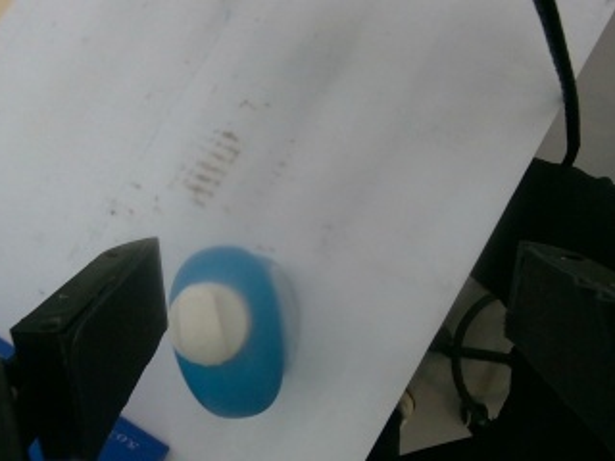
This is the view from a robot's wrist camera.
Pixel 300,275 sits 355 mm from the camera.
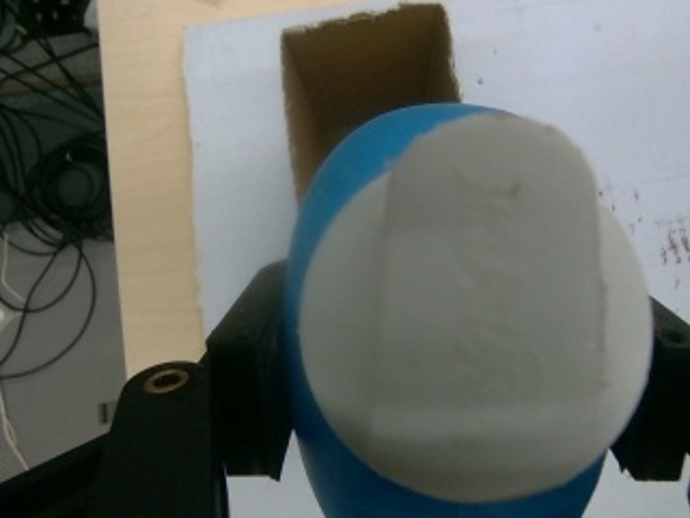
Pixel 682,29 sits 400 mm from the camera.
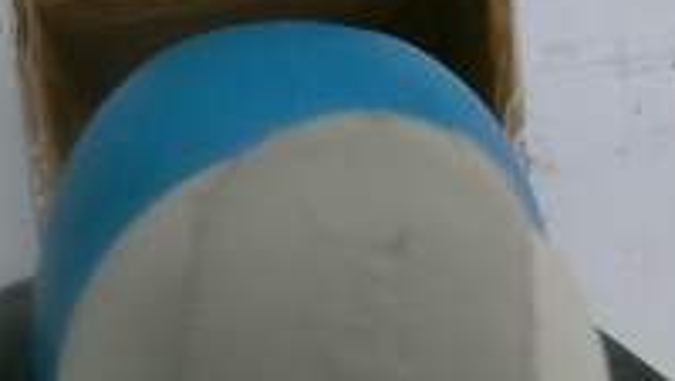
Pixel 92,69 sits 176 mm from the camera.
